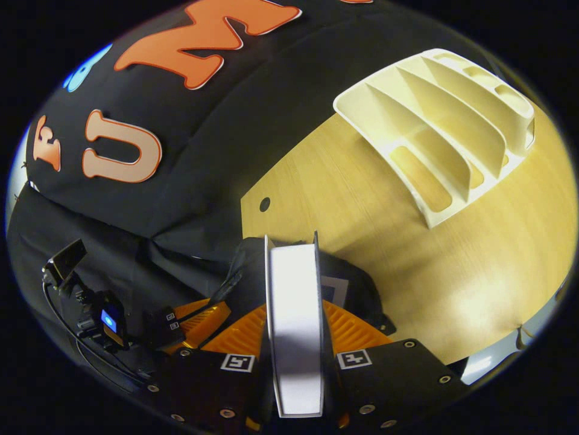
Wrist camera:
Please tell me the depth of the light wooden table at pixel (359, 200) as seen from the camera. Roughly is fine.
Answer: approximately 0.38 meters
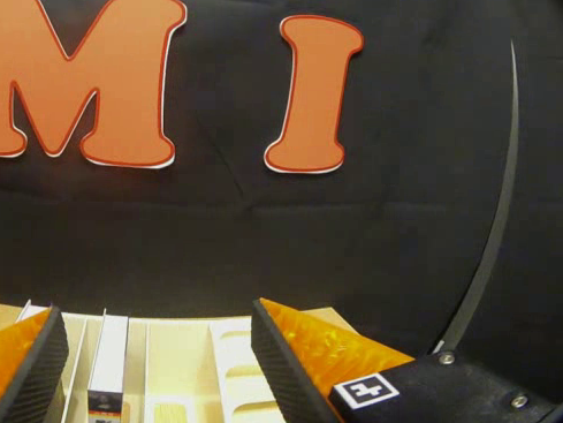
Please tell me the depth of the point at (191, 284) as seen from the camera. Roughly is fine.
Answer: approximately 0.70 meters
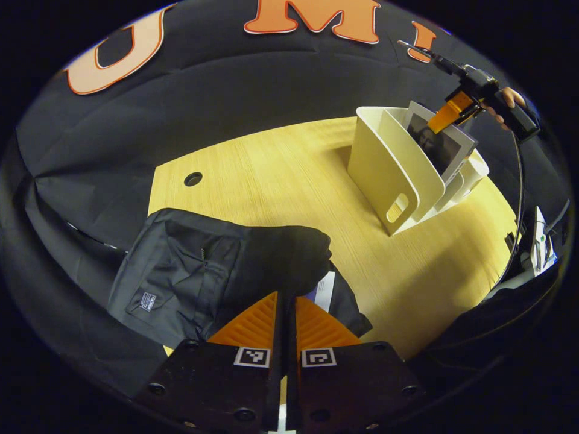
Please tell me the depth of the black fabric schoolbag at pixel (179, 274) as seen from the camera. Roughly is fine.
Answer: approximately 0.27 meters
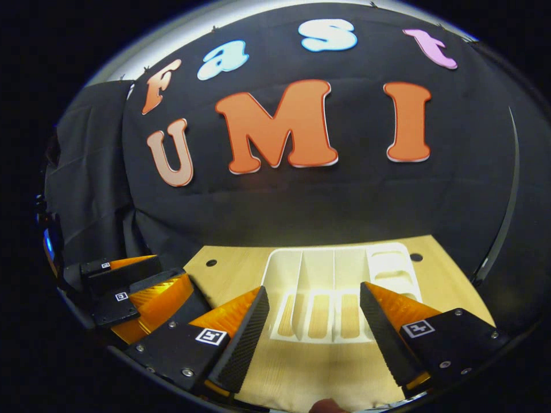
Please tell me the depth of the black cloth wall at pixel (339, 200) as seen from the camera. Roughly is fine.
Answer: approximately 0.55 meters
